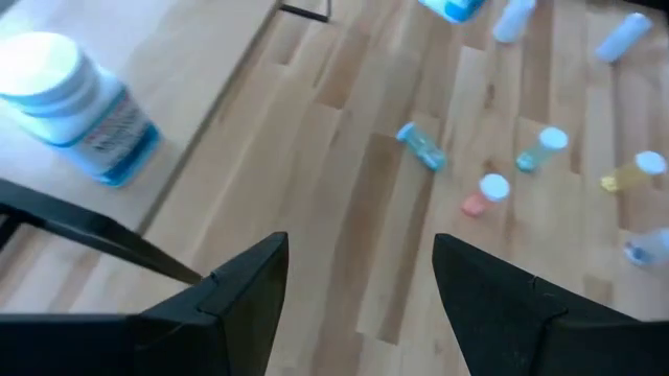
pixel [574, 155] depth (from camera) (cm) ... 43.4
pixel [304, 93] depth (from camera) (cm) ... 44.4
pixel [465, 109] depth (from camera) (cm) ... 45.2
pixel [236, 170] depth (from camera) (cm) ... 39.3
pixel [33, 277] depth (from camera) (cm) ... 33.2
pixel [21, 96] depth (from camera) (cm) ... 14.8
